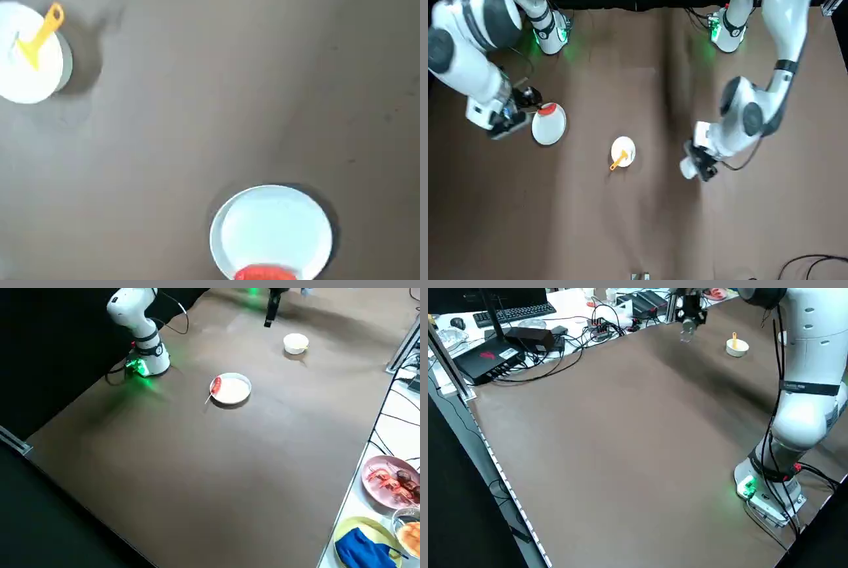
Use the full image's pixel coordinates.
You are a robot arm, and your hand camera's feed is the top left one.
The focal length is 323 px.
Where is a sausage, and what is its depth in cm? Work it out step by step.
Location: (266, 277)
Endpoints: (236, 273), (296, 278)
Size in pixels = sqrt((296 - 236)^2 + (278 - 273)^2) = 60 px
Physical size: about 9.4 cm
Distance = focal length * physical size / size in pixels = 323 * 9.4 / 60 = 50.6 cm
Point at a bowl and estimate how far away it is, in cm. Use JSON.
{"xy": [12, 62], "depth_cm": 44.2}
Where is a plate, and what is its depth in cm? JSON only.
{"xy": [272, 227], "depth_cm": 49.6}
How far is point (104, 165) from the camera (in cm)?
49.1
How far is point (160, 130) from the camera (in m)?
0.47
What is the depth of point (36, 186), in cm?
50.9
